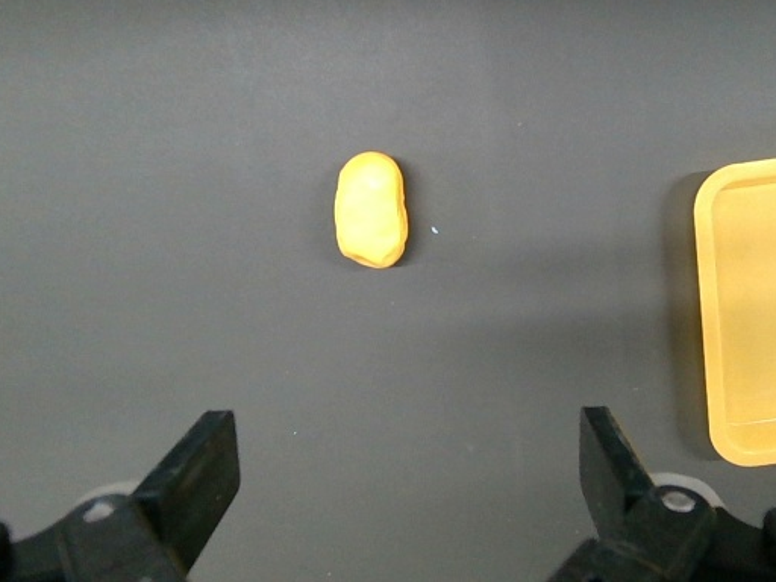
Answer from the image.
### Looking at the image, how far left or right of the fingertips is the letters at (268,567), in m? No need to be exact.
No letters in view.

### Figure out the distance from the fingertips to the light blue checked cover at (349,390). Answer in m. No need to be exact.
Light blue checked cover not found.

